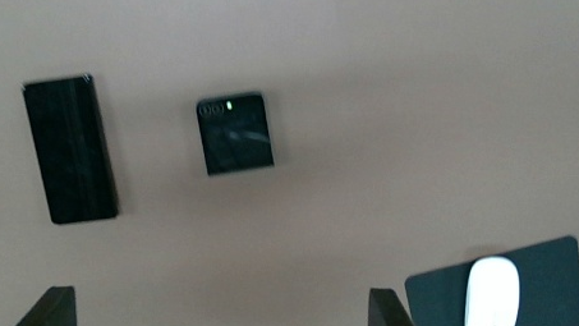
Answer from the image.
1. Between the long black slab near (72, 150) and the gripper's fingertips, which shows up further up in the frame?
the long black slab near (72, 150)
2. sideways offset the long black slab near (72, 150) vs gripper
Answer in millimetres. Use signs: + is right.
-182
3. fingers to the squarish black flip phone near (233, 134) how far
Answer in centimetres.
36.4
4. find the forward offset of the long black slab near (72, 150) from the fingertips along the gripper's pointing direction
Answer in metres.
0.357
